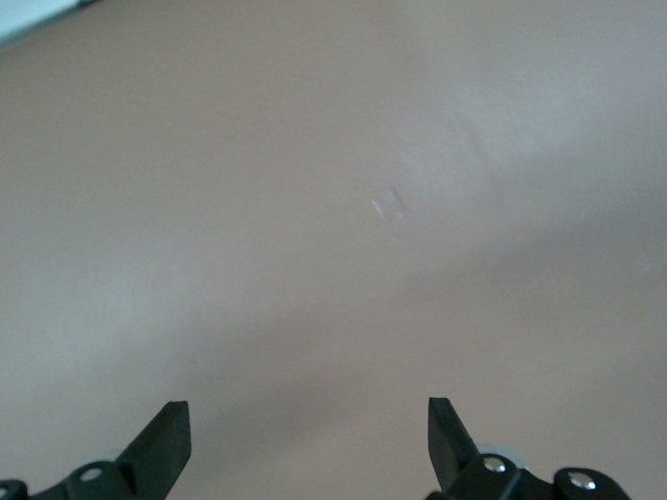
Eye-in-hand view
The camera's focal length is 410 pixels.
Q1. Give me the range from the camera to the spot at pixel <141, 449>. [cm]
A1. The camera is separated from the spot at pixel <141, 449> by 11.6 cm.

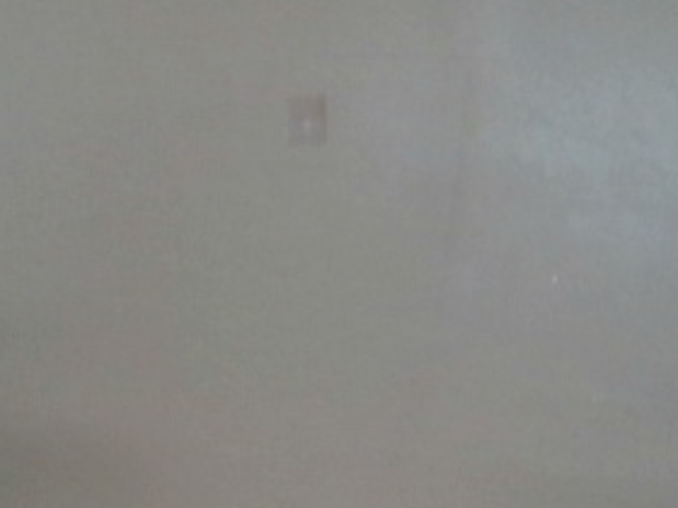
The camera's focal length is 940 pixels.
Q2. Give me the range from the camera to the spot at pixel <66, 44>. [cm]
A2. The camera is separated from the spot at pixel <66, 44> by 53.6 cm.

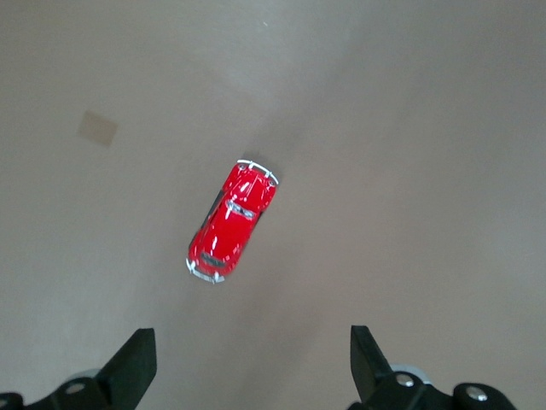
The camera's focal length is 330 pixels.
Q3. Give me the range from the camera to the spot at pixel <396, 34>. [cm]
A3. The camera is separated from the spot at pixel <396, 34> by 32.2 cm.

